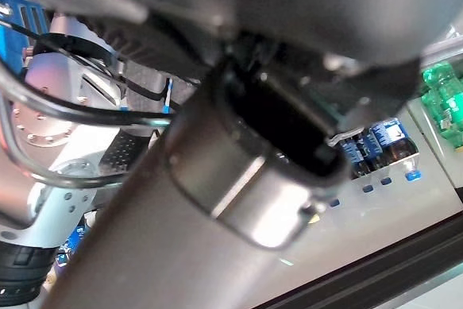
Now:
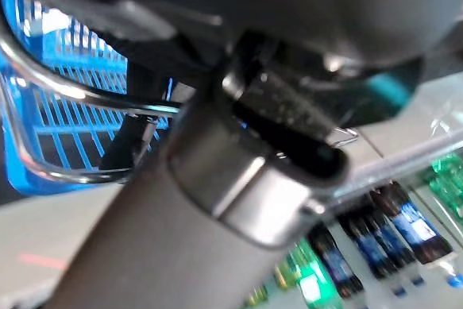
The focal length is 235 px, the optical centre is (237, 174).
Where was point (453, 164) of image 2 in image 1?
[442, 74]
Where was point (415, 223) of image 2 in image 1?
[390, 128]
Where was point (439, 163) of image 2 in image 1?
[430, 72]
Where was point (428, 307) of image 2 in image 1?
[390, 203]
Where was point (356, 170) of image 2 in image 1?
hidden
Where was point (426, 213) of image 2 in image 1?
[411, 124]
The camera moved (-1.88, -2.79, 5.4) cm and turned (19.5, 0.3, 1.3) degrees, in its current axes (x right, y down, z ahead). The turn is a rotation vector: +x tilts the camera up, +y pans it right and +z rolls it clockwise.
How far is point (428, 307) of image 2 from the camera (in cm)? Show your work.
Same point in image 1: (390, 203)
Lens distortion: too large to triangulate
Depth ≈ 52.6 cm
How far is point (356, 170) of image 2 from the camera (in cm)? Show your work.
Same point in image 1: hidden, so can't triangulate
Depth ≈ 42.8 cm
